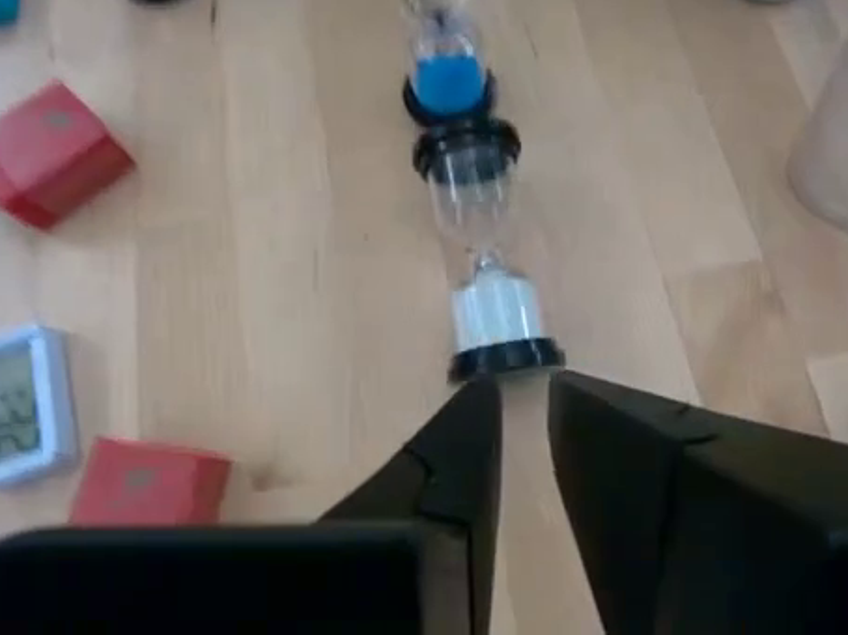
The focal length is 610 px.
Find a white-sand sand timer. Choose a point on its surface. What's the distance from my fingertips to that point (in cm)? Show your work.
Where the fingertips would meet: at (532, 401), depth ≈ 10.9 cm
White-sand sand timer: at (466, 152), depth ≈ 26.3 cm
Ahead = object depth − fingertip depth = 26.3 − 10.9 = 15.4 cm
Right of the fingertips ≈ -1.4 cm
Down from the fingertips ≈ -8.1 cm
Total distance = √(ahead² + right² + down²) = √(15.4² + (-1.4)² + (-8.1)²) = 17.5 cm
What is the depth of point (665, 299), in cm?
26.6
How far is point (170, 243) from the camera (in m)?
0.284
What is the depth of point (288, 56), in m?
0.317
